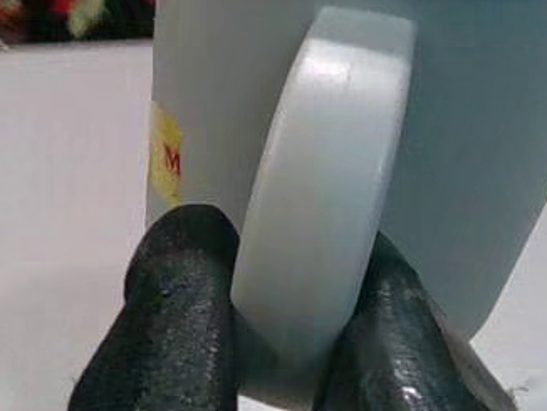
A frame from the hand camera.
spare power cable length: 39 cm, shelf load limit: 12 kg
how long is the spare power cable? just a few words 39 cm
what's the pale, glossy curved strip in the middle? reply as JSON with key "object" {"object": "mug handle"}
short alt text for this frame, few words Black gripper fingers around a mug handle
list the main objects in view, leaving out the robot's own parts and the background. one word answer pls Mug
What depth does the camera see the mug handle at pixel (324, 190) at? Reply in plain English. About 0.068 m from the camera.
